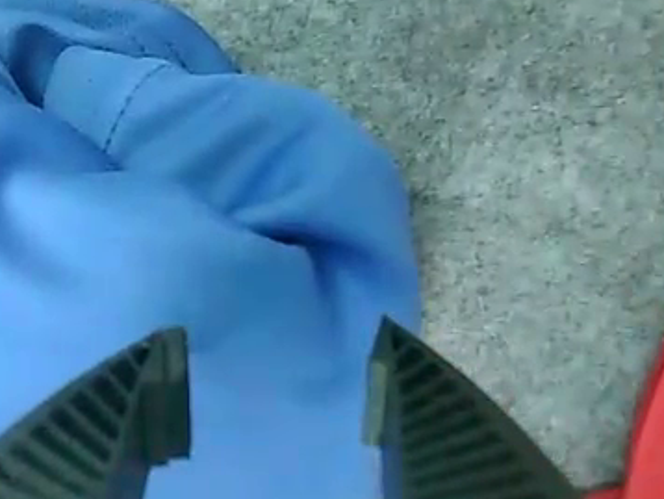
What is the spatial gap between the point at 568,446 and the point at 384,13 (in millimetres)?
120

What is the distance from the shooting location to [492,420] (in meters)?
0.106

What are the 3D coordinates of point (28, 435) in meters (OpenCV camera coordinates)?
(-0.037, 0.022, 0.099)

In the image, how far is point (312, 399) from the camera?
0.154 metres

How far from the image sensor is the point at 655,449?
8.80 inches

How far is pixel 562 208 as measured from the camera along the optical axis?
0.207 m

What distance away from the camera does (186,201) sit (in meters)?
0.138

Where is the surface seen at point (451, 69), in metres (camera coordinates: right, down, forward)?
(0.027, -0.041, 0.195)

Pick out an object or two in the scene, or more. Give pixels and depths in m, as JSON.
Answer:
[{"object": "blue shirt", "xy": [56, 245], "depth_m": 0.133}]

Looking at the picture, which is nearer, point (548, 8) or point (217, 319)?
point (217, 319)

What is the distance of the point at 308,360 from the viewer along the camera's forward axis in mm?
150

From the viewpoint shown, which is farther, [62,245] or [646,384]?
[646,384]

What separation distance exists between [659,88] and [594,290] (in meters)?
0.050

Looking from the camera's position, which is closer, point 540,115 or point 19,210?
point 19,210

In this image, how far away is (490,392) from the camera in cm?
22.1

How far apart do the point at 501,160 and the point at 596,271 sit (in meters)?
0.037

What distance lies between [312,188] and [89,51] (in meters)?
0.063

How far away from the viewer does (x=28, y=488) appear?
0.091m
